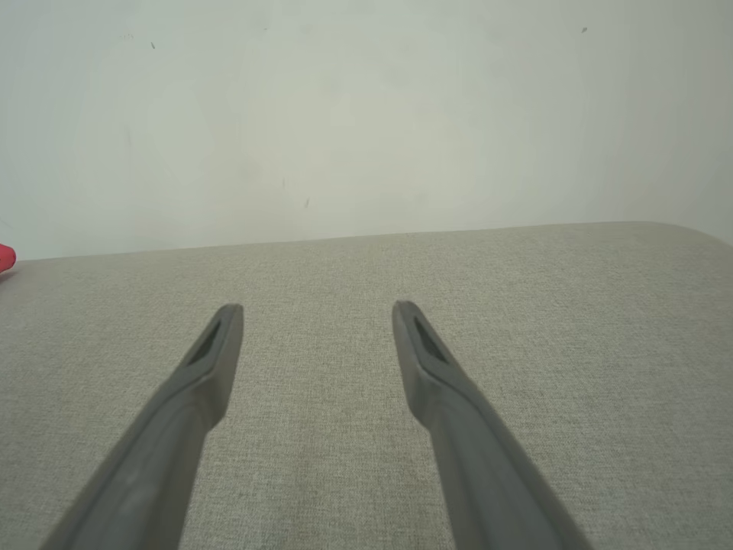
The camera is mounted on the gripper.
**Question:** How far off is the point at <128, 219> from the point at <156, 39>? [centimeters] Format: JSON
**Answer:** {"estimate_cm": 28.8}

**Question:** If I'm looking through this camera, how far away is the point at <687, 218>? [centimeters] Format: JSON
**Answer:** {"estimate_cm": 61.0}

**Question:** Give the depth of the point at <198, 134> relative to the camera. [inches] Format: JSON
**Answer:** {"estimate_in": 22.5}

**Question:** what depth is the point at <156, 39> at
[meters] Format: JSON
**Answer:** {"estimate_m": 0.517}

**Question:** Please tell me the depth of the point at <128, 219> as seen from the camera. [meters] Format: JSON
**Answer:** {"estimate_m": 0.633}

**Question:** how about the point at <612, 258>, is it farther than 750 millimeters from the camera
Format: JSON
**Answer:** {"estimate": false}

